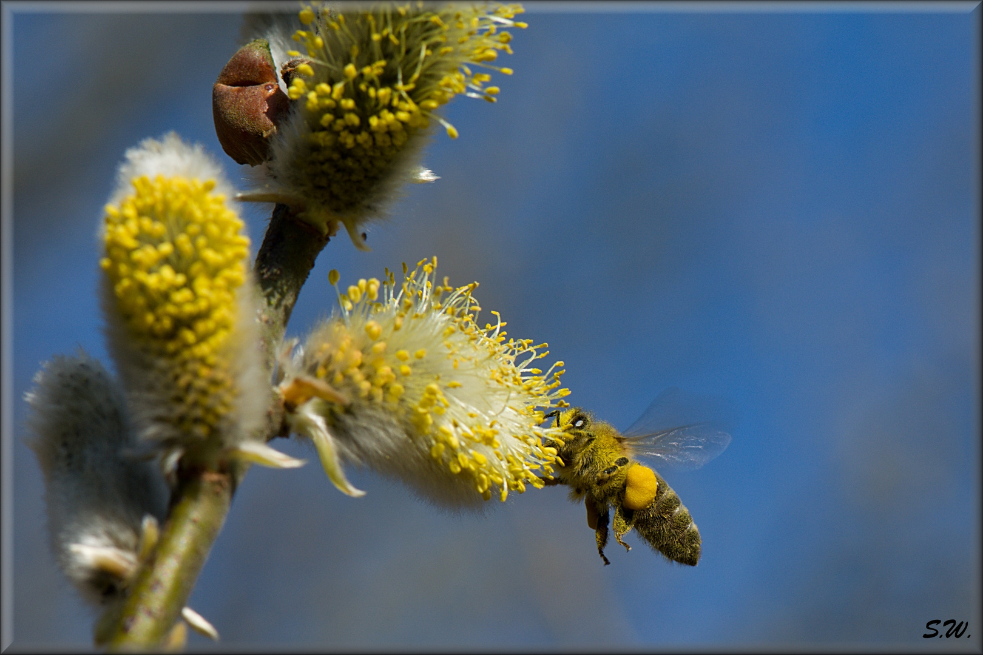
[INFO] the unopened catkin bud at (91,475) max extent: 1.4 centimetres.
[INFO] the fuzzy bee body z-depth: 9.1 centimetres.
